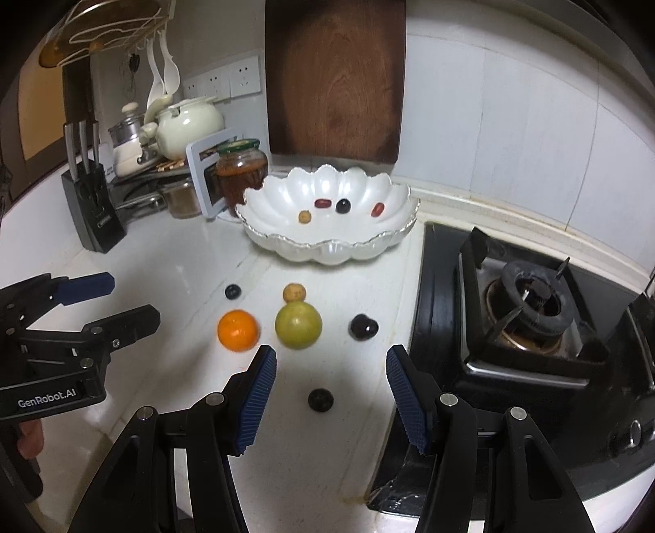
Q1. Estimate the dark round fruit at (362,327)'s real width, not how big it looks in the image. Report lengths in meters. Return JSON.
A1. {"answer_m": 0.027}

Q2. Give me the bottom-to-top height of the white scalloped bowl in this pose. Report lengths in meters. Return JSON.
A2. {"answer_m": 0.070}

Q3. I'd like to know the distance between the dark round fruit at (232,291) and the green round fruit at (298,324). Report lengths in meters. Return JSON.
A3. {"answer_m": 0.121}

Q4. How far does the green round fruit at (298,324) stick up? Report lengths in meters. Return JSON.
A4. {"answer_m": 0.042}

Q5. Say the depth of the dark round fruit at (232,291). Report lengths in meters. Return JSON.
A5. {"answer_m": 0.305}

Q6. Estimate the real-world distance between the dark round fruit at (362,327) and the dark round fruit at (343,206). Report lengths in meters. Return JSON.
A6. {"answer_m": 0.259}

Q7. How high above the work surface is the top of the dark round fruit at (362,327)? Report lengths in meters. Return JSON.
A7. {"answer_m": 0.022}

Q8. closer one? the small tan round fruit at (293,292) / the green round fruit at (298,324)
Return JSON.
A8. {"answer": "green round fruit"}

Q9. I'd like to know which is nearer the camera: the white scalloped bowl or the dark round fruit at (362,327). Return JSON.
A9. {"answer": "dark round fruit"}

